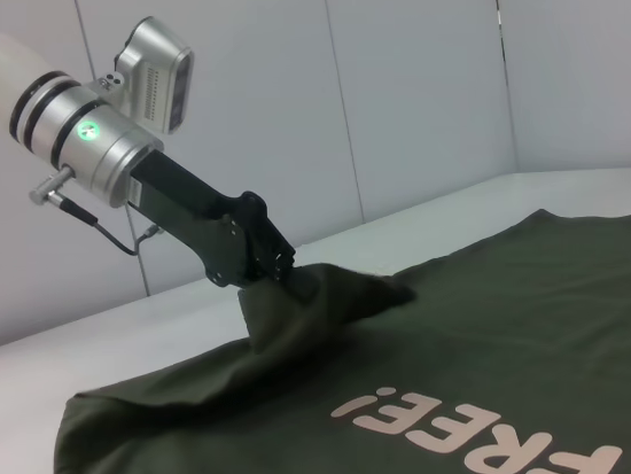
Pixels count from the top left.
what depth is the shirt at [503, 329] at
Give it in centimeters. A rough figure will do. 55 centimeters
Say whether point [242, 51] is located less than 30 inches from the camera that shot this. no
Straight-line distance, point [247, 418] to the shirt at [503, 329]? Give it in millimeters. 213 millimeters
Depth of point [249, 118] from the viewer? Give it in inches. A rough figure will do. 40 inches
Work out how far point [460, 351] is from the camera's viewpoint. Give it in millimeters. 523 millimeters
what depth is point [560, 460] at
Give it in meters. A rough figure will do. 0.36 meters
